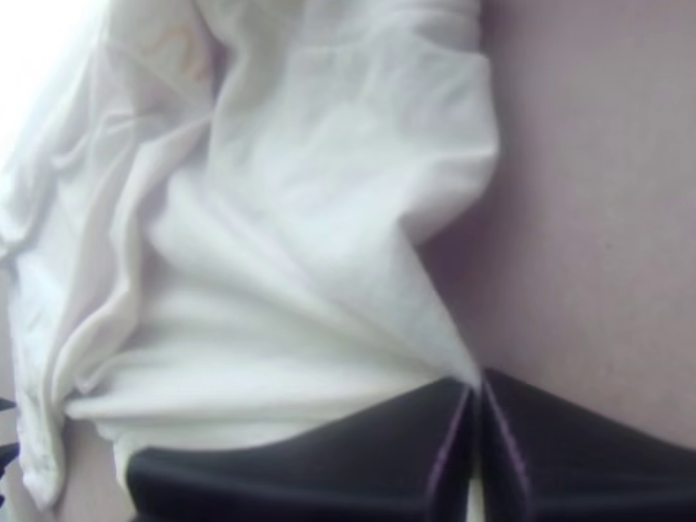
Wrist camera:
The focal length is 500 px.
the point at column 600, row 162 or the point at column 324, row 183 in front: the point at column 600, row 162
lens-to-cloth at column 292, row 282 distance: 5.3 inches
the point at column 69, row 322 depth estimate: 9.1 inches
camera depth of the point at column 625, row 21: 3.7 inches
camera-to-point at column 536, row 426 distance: 2.4 inches
